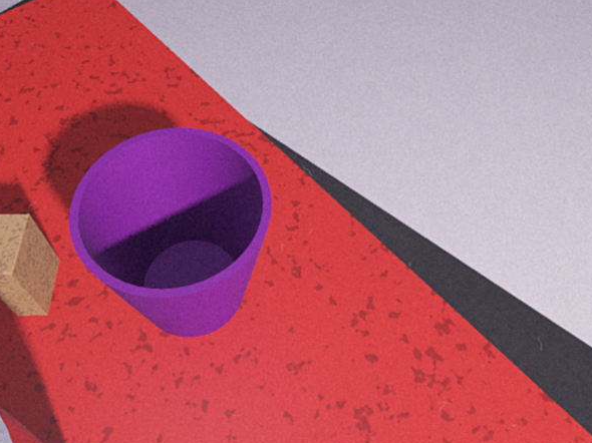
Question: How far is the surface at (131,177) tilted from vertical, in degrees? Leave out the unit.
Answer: 9

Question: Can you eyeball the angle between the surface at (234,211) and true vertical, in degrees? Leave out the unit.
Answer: 10

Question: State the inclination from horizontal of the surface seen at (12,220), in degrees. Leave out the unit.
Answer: 0

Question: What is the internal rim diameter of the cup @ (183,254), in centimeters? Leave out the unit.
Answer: 8.5

